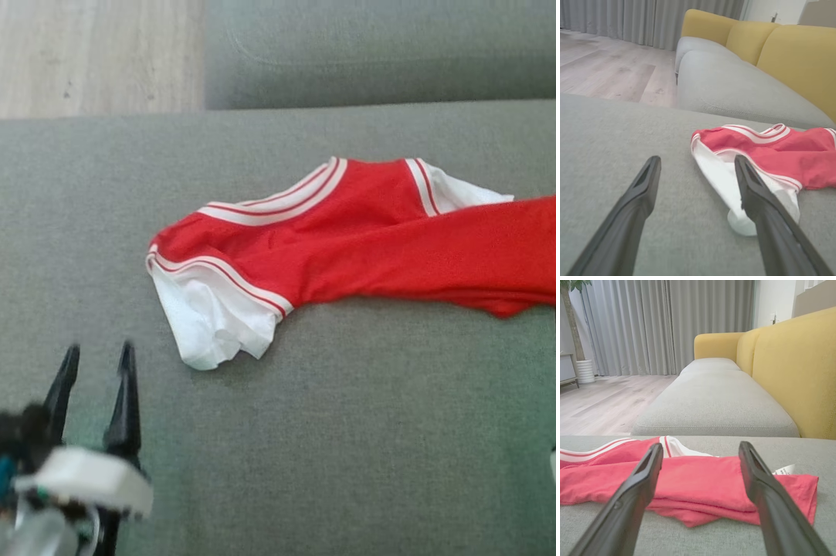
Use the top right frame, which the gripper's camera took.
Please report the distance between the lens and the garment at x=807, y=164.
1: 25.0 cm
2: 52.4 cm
1
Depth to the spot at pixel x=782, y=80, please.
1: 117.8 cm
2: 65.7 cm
1
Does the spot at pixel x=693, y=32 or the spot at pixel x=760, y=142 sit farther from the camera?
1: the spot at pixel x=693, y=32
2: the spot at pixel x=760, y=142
1
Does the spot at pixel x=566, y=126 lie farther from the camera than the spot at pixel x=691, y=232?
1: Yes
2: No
1
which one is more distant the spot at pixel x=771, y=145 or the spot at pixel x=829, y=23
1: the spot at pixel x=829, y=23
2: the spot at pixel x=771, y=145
1
